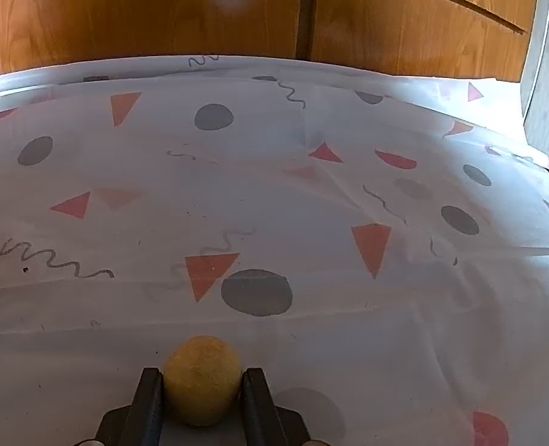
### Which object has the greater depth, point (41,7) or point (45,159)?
point (41,7)

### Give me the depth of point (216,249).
17.6 cm

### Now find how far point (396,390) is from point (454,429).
2.9 cm

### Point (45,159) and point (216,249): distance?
15.3 cm

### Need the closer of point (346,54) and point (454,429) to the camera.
point (454,429)

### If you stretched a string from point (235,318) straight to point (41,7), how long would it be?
41.7 cm

